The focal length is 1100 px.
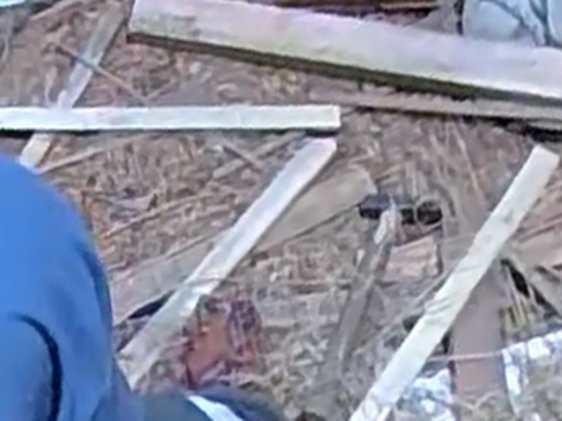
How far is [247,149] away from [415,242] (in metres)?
0.173

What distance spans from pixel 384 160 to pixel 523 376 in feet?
0.749

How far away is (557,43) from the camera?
1.001 meters

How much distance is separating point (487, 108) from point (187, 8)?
11.55 inches

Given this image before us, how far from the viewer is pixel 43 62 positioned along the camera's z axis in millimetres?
1014

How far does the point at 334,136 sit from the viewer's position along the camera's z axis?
3.287 ft

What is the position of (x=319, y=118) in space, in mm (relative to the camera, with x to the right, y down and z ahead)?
(35, -85, 1005)

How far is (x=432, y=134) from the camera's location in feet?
3.266

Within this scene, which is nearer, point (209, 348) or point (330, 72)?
point (209, 348)

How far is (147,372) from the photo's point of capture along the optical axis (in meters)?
0.895

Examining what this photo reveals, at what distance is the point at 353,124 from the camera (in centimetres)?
100.5

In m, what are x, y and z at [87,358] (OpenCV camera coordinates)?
(-0.070, 0.053, 0.395)

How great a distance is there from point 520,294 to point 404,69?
236mm

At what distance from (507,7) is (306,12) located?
0.186 meters

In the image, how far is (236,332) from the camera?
35.03 inches

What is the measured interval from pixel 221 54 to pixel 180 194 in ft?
0.492

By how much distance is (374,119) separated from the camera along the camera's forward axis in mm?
1007

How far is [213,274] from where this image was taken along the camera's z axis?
91.9 centimetres

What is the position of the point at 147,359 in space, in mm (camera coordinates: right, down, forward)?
(-108, 121, 893)
